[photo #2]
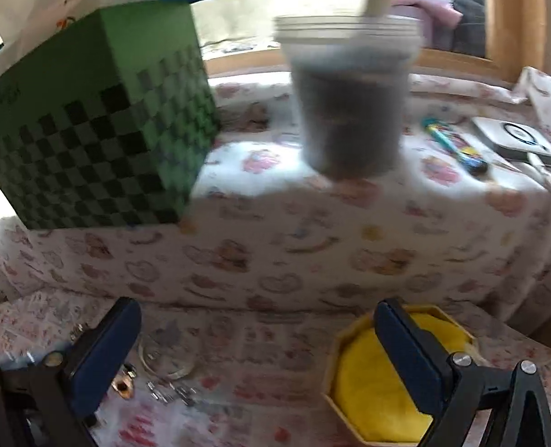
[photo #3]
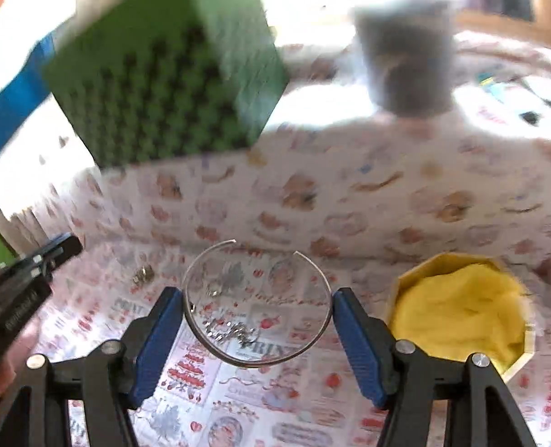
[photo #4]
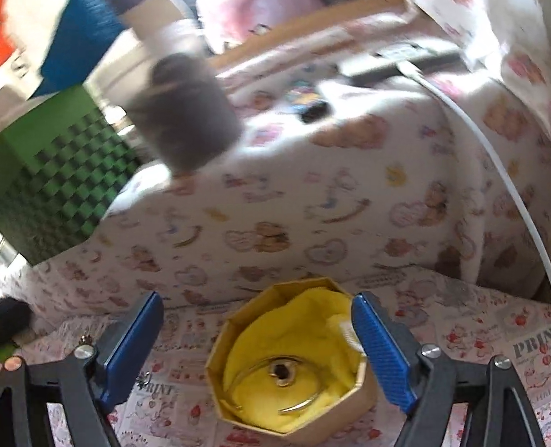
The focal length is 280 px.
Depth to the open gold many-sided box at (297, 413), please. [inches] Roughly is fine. 6
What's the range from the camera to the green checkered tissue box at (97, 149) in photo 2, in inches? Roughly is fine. 5
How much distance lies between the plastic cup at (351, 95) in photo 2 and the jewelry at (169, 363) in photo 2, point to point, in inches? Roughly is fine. 10
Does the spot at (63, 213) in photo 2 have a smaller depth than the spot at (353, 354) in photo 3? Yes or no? no
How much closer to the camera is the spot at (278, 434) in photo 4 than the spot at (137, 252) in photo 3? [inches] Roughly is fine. 7
